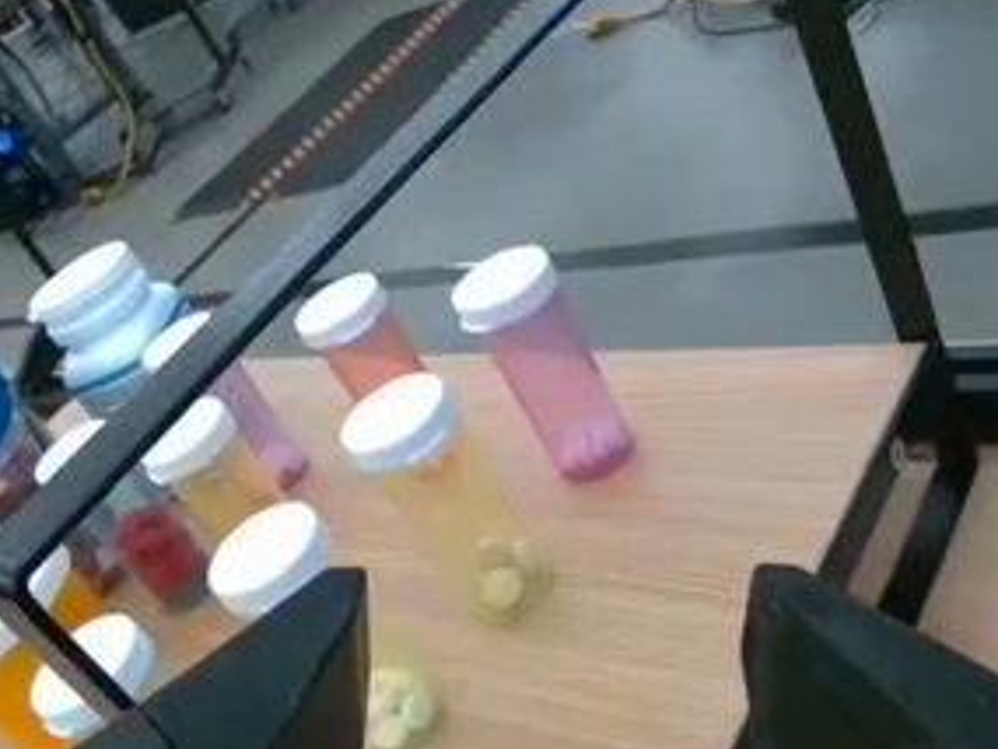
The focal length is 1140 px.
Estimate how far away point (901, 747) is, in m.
0.075
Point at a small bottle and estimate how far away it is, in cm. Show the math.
Location: (506, 299)
Edges: (491, 260), (591, 476)
Apparent size = √((591 - 491)² + (476 - 260)²) = 238 px
Physical size ≈ 6.2 cm
Depth = focal length · physical size / apparent size = 1140 · 6.2 / 238 = 29.7 cm
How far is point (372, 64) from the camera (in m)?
4.459
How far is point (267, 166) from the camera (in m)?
4.090
